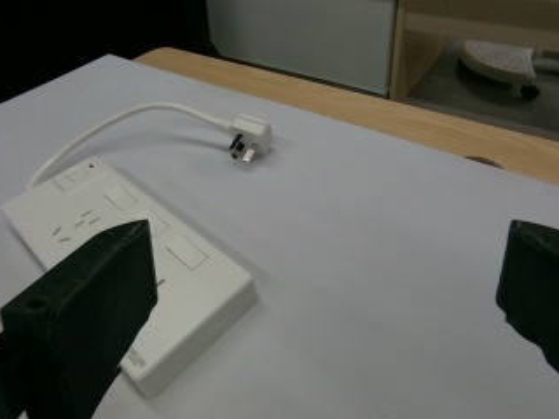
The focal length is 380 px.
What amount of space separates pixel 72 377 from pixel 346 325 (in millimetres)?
189

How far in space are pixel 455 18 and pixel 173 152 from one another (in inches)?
47.74

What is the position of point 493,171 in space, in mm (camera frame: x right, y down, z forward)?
(183, -32, 317)

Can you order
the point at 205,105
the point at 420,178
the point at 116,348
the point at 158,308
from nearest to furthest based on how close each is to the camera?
the point at 116,348, the point at 158,308, the point at 420,178, the point at 205,105

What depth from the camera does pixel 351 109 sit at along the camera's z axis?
17.75 inches

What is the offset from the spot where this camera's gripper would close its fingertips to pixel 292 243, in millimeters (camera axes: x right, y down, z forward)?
(-2, 19, 171)

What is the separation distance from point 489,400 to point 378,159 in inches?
8.31

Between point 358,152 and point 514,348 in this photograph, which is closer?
point 514,348

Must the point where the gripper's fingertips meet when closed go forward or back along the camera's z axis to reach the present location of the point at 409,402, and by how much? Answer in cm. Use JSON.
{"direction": "forward", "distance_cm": 8.3}

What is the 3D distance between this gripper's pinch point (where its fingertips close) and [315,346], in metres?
0.134

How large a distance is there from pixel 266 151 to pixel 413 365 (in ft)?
0.733

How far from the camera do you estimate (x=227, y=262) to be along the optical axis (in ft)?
0.801

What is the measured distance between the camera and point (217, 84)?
0.531 m

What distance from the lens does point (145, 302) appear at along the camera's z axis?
88 mm

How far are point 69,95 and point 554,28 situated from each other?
1289 mm

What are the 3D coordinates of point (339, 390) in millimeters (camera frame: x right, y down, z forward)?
(33, 98, 204)

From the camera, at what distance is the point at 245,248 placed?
28.4 cm

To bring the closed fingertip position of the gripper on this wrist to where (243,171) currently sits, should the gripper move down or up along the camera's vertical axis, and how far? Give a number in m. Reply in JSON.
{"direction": "up", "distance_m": 0.041}

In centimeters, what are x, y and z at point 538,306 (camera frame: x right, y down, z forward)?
(5.5, 2.0, 7.8)

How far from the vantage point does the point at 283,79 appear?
0.523m

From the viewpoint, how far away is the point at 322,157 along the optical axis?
35.4cm

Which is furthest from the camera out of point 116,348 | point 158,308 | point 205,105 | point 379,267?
point 205,105

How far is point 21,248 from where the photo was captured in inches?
12.17

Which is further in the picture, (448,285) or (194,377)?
(448,285)

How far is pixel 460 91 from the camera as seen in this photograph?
63.19 inches

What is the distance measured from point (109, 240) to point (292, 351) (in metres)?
0.166

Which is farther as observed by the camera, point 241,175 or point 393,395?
point 241,175
